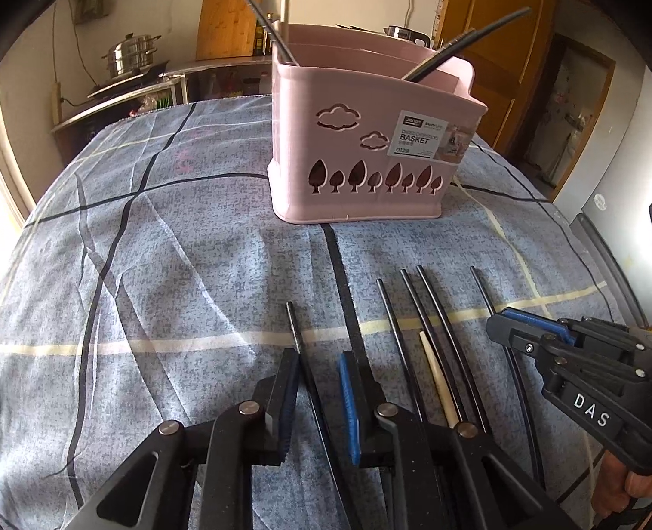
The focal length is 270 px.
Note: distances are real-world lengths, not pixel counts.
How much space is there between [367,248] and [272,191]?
0.300 ft

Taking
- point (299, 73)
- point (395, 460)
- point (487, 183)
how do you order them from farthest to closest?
point (487, 183), point (299, 73), point (395, 460)

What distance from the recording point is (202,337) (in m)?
0.121

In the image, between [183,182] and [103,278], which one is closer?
[103,278]

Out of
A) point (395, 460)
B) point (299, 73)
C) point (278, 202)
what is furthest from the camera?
point (278, 202)

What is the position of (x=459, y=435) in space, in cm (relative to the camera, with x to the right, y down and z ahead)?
(4.1, 4.9, 5.9)

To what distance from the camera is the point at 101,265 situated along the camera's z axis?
14.0 cm

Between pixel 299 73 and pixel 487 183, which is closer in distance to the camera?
pixel 299 73

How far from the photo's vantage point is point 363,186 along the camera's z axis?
0.597ft

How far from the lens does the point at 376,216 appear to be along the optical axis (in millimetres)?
202

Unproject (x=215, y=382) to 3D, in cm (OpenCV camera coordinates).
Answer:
(-5.2, 5.4, 10.7)

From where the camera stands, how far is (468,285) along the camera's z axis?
0.168 meters

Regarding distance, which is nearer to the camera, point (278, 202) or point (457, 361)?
point (457, 361)

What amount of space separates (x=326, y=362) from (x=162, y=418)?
0.086m

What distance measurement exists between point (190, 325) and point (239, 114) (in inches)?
13.05

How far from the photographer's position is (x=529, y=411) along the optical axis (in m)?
0.109

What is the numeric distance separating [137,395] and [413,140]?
22.0 centimetres

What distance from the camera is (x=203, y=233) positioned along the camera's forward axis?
0.543 ft

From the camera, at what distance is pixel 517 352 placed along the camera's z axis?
0.136m

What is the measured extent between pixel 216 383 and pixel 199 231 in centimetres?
10.5

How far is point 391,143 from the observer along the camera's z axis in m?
0.156

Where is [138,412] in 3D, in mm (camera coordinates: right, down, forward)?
(-92, 69, 89)

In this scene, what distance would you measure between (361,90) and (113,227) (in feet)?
0.674
